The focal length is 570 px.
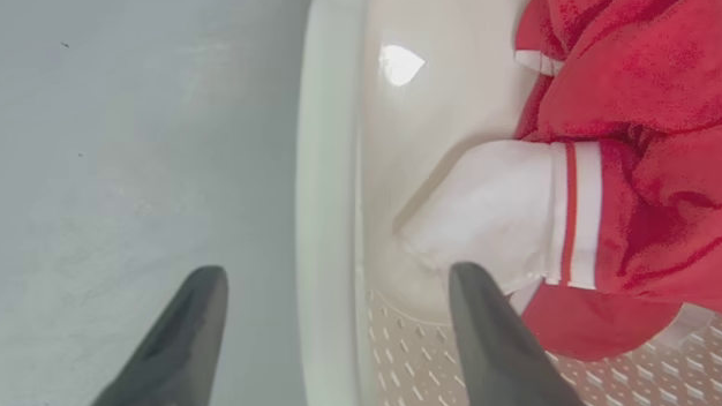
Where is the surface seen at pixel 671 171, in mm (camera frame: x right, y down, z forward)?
(120, -12, 220)

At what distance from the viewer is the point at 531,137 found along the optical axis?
279mm

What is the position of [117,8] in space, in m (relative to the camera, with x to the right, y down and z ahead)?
(-0.100, -0.079, 0.233)

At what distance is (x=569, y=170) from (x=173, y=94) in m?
0.171

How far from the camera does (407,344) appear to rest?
258 millimetres

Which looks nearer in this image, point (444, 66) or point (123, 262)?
point (123, 262)

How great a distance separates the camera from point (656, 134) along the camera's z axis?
0.230m

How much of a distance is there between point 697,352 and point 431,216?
0.152 meters

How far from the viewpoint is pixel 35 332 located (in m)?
0.253

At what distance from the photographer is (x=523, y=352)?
0.256 ft

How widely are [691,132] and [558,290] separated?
0.290 ft

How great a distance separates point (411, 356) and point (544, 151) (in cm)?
11.1

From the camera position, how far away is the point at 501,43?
298mm

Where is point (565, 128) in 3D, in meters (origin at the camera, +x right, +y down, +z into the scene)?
(0.091, -0.033, 0.256)

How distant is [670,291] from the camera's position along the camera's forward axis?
21.9cm

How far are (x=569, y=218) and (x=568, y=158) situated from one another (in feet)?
0.085

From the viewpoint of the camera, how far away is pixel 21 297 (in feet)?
0.818

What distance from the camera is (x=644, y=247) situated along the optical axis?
0.731ft

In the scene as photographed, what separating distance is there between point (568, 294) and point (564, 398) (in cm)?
20.8
